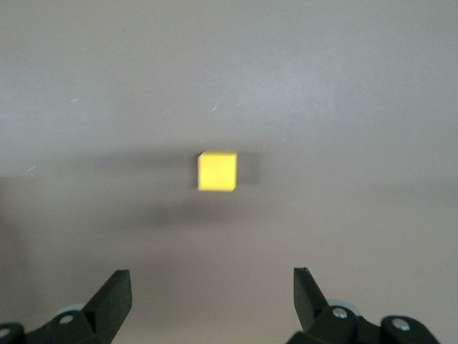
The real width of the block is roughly 5cm.
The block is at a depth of 37cm.
